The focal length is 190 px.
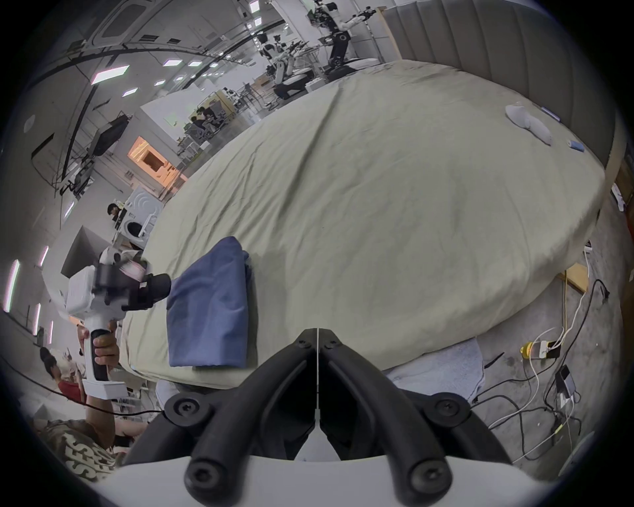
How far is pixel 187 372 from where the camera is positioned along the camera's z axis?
252 mm

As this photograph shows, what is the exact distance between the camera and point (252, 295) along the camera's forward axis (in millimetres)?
261

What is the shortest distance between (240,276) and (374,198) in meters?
0.213

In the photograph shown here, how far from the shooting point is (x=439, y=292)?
0.503ft

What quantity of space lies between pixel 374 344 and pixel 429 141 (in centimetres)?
32.2

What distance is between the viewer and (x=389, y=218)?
0.720 ft

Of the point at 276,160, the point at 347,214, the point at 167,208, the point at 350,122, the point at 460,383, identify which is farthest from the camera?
the point at 167,208

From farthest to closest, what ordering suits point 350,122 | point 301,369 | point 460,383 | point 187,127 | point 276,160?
point 187,127 → point 276,160 → point 350,122 → point 460,383 → point 301,369

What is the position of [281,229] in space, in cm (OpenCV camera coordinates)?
(-5.6, -4.0, 29.8)

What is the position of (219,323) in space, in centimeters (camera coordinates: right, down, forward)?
(-12.7, 9.1, 21.3)

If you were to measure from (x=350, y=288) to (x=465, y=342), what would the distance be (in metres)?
0.139

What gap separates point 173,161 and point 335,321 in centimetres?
792.8

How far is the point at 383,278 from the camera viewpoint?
0.622 ft

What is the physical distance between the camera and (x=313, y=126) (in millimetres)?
456

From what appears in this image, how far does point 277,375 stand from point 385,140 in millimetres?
375

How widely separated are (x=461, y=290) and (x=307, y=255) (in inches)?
7.37

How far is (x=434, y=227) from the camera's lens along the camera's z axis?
0.186 m

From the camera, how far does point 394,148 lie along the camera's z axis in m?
0.274

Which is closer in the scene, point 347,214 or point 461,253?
point 461,253

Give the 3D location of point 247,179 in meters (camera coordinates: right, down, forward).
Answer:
(-0.188, -0.202, 0.464)

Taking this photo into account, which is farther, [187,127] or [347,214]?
[187,127]

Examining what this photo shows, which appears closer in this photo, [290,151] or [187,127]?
[290,151]

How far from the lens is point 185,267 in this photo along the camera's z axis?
0.410 meters
